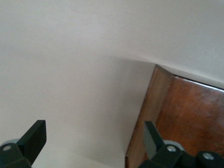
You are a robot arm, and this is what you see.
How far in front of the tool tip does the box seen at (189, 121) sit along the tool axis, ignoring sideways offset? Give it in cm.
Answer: 16.7 centimetres
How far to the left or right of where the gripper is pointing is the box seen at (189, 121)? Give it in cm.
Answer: right: 18.2 centimetres
